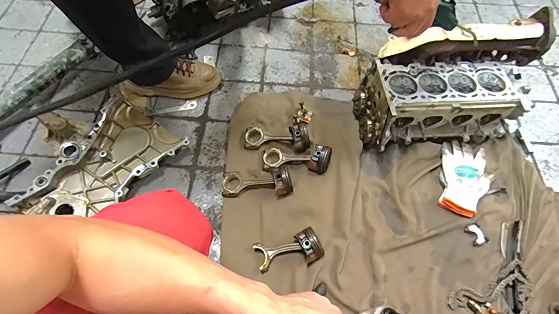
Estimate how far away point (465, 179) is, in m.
0.78
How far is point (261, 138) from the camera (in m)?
0.81
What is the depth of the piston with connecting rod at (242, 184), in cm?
77.6
